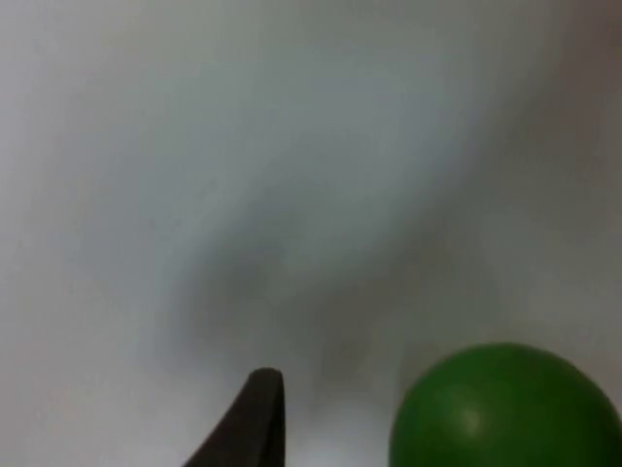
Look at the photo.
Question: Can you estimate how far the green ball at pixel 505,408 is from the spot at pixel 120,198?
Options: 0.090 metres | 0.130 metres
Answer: 0.090 metres

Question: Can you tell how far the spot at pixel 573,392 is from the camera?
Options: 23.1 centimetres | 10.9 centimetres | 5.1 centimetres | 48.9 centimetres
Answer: 10.9 centimetres

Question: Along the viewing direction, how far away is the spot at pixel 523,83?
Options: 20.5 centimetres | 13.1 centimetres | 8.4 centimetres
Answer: 13.1 centimetres

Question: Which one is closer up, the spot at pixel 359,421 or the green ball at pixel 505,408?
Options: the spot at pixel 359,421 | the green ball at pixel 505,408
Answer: the green ball at pixel 505,408

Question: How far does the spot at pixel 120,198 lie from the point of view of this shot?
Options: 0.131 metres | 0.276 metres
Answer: 0.131 metres

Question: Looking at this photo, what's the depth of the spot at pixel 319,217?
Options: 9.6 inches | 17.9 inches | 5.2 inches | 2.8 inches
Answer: 5.2 inches

